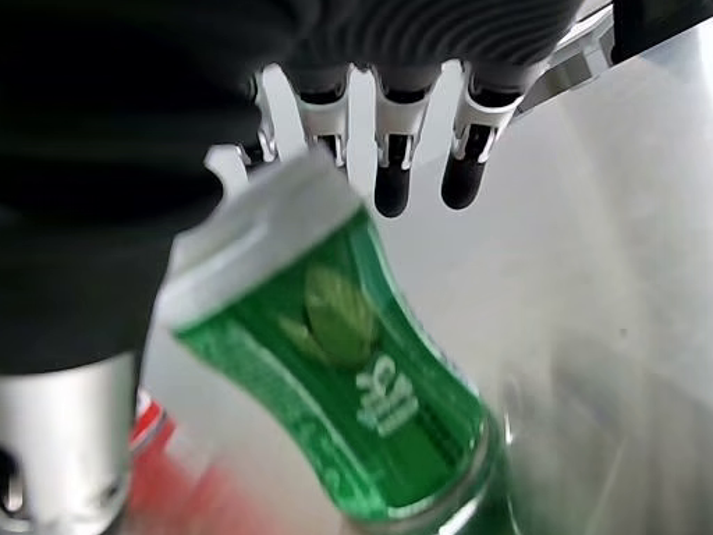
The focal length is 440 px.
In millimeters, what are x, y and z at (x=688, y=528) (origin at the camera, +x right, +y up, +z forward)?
(165, -130, 213)

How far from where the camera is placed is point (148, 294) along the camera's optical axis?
0.08m

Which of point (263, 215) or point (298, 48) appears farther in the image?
point (263, 215)

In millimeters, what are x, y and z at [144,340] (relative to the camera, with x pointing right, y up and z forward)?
(-45, -16, 93)

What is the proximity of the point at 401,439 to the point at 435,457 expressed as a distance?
14 mm

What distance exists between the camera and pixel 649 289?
28.9cm

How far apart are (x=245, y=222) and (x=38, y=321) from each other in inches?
2.54

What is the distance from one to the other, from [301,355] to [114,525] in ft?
0.36

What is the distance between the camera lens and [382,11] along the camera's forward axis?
0.07m

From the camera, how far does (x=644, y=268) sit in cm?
29.5

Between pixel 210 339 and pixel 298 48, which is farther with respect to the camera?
pixel 210 339

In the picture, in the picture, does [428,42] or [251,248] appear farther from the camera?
[251,248]

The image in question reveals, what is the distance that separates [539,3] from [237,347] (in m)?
0.11

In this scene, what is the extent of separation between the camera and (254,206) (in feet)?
0.43

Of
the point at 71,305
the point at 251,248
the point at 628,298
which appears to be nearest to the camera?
the point at 71,305

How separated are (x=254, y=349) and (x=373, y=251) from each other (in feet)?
0.16

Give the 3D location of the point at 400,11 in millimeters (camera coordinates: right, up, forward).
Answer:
(7, 41, 72)

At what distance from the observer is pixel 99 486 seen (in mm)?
100

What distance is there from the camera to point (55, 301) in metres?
0.07

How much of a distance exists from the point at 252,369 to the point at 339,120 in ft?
0.32

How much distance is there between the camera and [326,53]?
8.1 cm

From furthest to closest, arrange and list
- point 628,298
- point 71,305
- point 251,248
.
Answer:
point 628,298
point 251,248
point 71,305

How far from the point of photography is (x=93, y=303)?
0.08 metres
